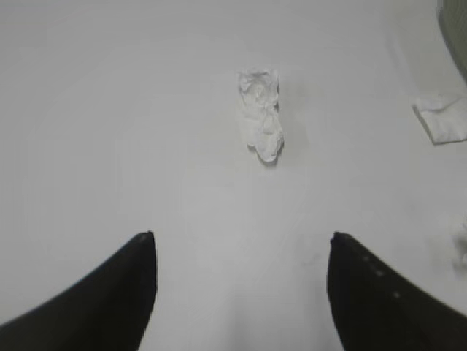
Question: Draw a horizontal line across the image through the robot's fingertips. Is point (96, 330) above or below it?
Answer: below

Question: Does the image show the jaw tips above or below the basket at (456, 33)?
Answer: below

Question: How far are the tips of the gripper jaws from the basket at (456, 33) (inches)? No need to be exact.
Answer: 15 in

